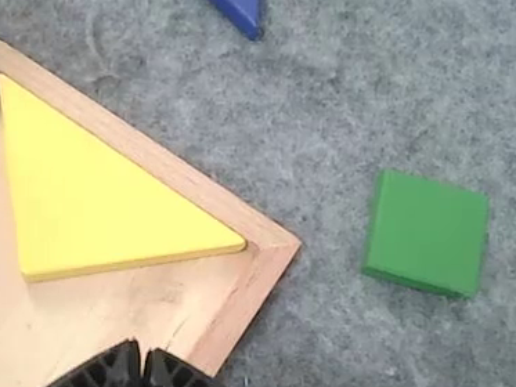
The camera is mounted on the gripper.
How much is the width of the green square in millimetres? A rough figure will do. The width of the green square is 38 millimeters.
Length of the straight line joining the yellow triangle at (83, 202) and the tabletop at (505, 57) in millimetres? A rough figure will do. The estimated distance from the tabletop to the yellow triangle is 168 millimeters.
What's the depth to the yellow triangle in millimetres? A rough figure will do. Measured from the camera, the yellow triangle is 193 millimeters away.
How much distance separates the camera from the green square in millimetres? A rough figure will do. The range from the camera to the green square is 201 millimeters.
